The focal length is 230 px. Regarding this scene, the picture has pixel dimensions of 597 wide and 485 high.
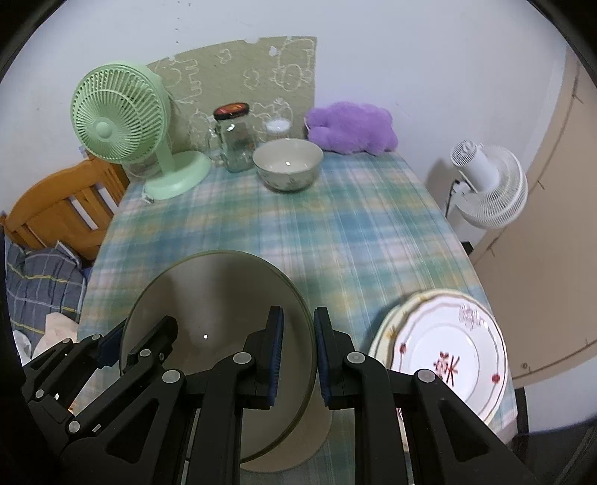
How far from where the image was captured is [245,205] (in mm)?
399

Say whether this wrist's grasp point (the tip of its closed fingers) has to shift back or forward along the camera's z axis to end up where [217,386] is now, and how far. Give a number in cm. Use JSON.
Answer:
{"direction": "back", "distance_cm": 6.8}

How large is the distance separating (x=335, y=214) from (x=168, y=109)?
13.20 inches

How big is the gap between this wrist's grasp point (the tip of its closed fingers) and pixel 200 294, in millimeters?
69

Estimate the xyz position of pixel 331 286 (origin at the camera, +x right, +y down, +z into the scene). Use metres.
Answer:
(0.047, 0.042, 0.306)

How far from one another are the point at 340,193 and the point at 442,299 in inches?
10.36

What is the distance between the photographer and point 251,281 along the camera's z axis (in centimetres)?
13.4

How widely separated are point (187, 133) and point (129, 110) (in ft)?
0.894

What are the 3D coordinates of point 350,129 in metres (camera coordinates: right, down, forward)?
(0.120, -0.283, 0.449)

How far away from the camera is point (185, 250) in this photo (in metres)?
0.344

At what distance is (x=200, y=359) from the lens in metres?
0.144

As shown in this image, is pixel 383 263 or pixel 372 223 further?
pixel 372 223

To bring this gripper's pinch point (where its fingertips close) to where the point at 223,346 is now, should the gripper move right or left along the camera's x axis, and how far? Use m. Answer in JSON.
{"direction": "left", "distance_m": 0.053}

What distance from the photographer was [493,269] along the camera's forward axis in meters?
0.946

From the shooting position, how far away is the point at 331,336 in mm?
90

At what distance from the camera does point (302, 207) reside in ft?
1.287

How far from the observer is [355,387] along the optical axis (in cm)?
6.6

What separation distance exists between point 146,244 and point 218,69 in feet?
1.313

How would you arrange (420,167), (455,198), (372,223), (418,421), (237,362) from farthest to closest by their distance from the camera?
(420,167) > (455,198) > (372,223) > (237,362) > (418,421)

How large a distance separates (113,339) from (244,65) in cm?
53.7

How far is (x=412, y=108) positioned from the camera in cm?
48.0

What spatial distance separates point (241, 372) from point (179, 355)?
0.101 meters

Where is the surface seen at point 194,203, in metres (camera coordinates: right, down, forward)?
(-0.198, -0.102, 0.407)

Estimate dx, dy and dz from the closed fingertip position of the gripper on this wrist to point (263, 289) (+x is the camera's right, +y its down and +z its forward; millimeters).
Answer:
(-20, -17, 2)

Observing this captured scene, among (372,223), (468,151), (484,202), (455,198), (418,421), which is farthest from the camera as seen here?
(455,198)

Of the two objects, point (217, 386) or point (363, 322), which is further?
point (363, 322)
